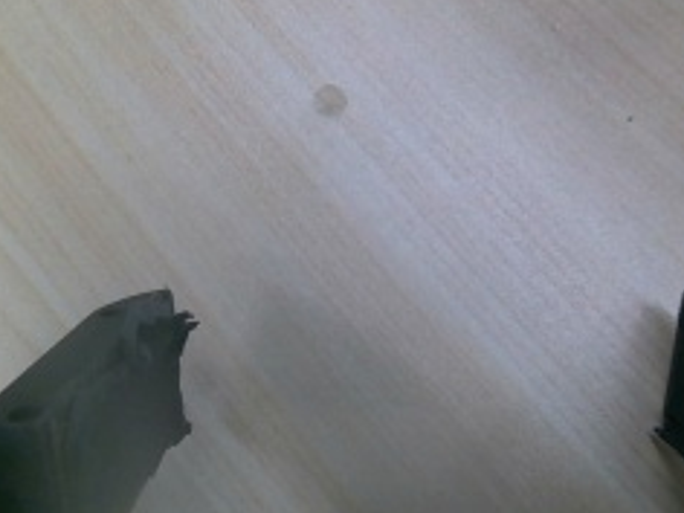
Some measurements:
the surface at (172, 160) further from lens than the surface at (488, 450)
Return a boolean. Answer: True
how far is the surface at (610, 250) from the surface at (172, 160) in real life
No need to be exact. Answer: 3in
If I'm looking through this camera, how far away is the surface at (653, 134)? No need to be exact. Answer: 4in
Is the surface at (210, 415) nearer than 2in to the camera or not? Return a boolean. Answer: False
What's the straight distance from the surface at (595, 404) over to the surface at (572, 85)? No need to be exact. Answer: 2in
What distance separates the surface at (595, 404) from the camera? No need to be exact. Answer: 4in
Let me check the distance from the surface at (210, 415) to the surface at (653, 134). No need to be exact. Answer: 4in
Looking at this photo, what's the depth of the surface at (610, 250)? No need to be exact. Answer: 4in
